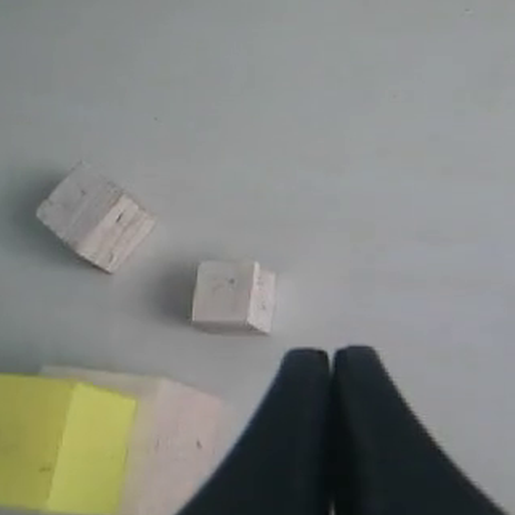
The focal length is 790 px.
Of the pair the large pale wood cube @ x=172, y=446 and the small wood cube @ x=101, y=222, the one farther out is the small wood cube.
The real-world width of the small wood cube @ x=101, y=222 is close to 68 millimeters.
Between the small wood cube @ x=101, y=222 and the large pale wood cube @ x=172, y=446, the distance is 161 millimeters.
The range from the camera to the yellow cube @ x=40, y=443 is 370 millimeters.
